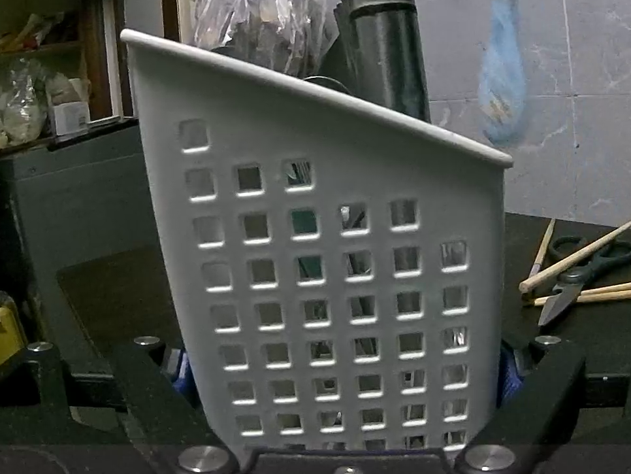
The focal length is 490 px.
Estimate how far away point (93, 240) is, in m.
1.087
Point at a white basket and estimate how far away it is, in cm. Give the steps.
Position in the image: (329, 228)
Edge pixels: (160, 242), (502, 239)
Span in pixels = √((502 − 160)² + (242 − 239)²) = 342 px
True span ≈ 6.9 cm
Depth = focal length × true span ÷ span in pixels = 490 × 6.9 ÷ 342 = 9.9 cm
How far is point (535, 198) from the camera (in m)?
0.556
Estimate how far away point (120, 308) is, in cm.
39.5
